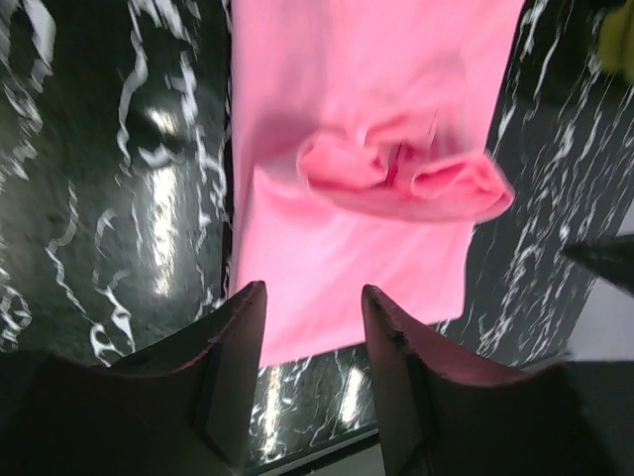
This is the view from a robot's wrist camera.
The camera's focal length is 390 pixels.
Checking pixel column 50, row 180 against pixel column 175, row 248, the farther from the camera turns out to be pixel column 175, row 248.
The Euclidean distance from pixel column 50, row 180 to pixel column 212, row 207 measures 3.6 in.
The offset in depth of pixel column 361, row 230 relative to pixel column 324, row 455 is -5.0 in.
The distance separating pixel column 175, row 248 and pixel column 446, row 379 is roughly 8.9 in.
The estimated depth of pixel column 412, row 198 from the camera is 11.5 in.
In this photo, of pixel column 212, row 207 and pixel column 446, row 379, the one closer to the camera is pixel column 446, row 379.
